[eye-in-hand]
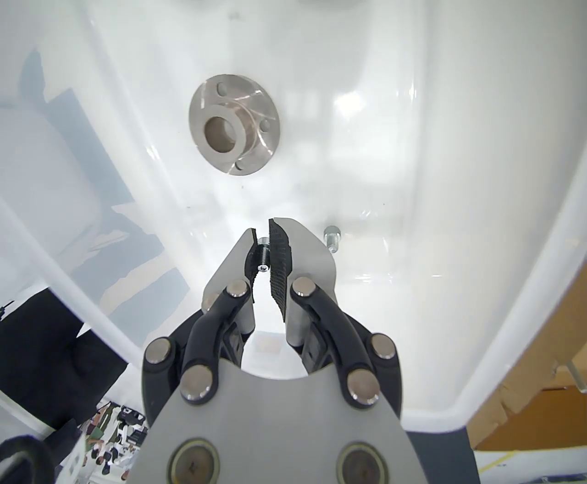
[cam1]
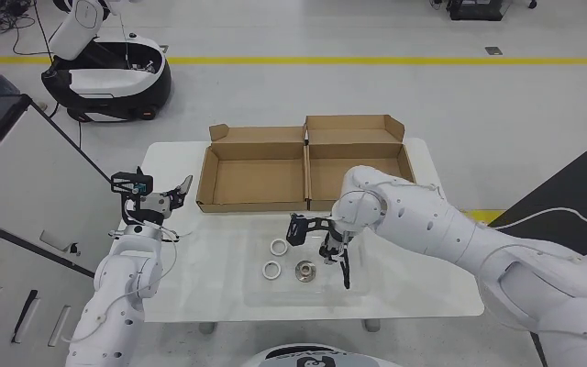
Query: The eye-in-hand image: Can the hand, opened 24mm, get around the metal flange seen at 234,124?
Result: No.
